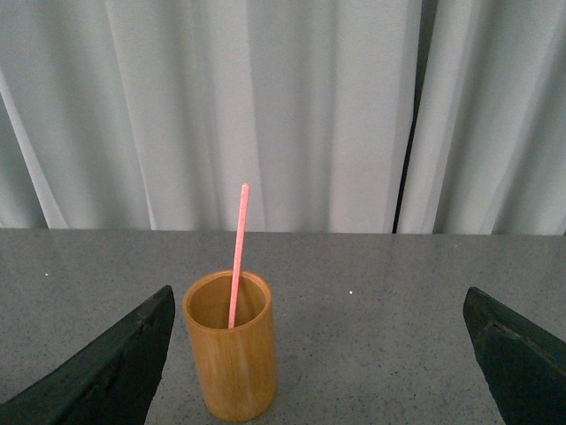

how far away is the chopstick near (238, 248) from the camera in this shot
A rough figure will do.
343 millimetres
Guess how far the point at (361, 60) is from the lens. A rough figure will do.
506 millimetres
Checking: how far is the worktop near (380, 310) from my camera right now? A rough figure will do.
485 millimetres
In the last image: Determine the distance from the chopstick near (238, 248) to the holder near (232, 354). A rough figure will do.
98 millimetres
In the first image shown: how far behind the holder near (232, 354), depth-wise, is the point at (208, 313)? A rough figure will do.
56 millimetres
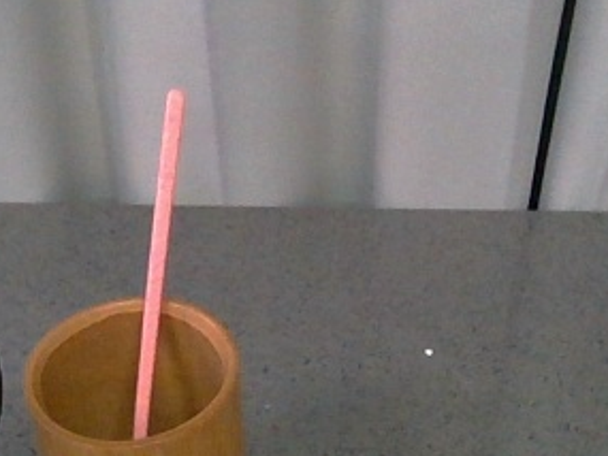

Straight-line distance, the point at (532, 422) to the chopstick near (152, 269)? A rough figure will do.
248 millimetres
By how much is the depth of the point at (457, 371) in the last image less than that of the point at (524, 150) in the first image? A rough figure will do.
81 millimetres
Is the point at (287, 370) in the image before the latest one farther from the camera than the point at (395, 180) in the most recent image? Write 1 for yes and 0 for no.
0
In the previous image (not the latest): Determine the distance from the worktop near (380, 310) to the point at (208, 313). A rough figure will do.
250 millimetres
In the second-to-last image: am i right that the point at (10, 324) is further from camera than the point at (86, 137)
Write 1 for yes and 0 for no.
0
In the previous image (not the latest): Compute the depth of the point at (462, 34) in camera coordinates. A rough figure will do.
484 millimetres
